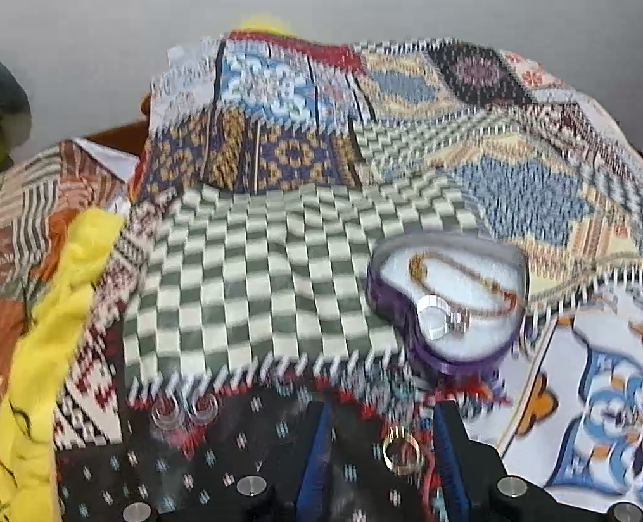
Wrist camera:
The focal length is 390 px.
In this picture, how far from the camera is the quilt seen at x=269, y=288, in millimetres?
244mm.

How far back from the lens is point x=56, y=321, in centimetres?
27.6cm.

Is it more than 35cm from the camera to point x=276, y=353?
No.

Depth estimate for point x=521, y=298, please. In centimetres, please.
20.4cm.

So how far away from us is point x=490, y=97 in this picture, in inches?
23.6in.

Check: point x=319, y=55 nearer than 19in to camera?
No.

